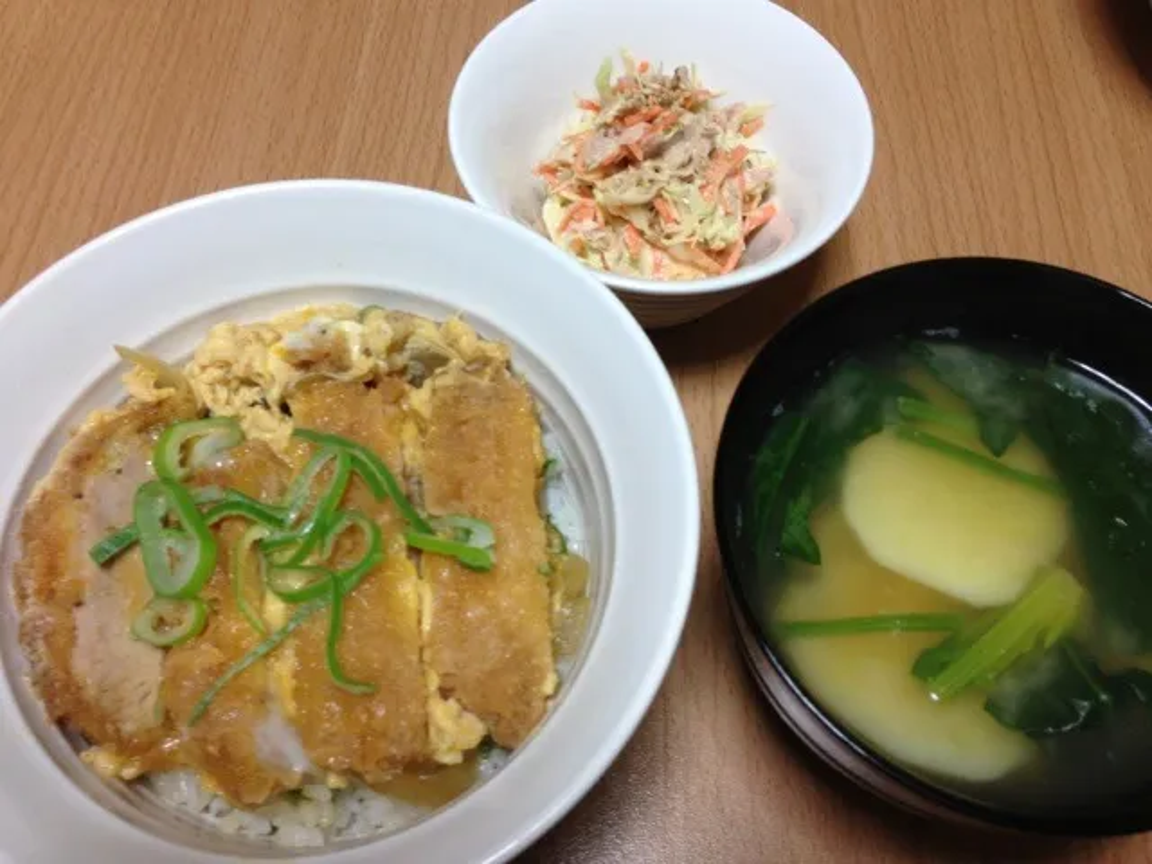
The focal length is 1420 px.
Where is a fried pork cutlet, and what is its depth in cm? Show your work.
Position in the image: (506, 596)
Edge pixels: (474, 373), (503, 744)
Apparent size = √((503 − 474)² + (744 − 373)²) = 372 px
Actual size ≈ 9.0 cm
Distance = focal length × actual size / apparent size = 1420 × 9.0 / 372 = 34.4 cm
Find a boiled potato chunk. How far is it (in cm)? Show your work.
Position in the image: (888, 665)
Edge pixels: (812, 521), (981, 780)
Apparent size = √((981 − 812)² + (780 − 521)²) = 309 px
Actual size ≈ 7.5 cm
Distance = focal length × actual size / apparent size = 1420 × 7.5 / 309 = 34.5 cm
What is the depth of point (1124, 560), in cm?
36.4
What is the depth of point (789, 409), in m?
0.376
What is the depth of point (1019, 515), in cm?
37.0
